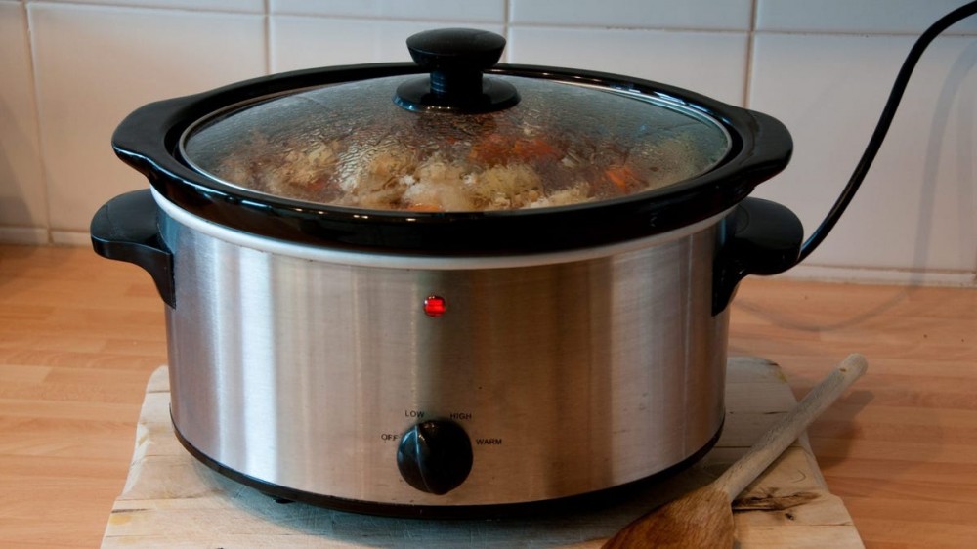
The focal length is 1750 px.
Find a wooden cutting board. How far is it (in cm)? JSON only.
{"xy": [266, 522], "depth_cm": 100.9}
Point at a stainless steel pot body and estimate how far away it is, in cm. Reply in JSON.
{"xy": [464, 366], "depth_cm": 92.5}
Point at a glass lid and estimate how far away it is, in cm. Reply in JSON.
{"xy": [454, 139], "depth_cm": 98.5}
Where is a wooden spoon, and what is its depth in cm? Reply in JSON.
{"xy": [718, 495], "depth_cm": 100.9}
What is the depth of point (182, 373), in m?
1.007
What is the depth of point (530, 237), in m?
0.885
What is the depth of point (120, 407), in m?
1.199
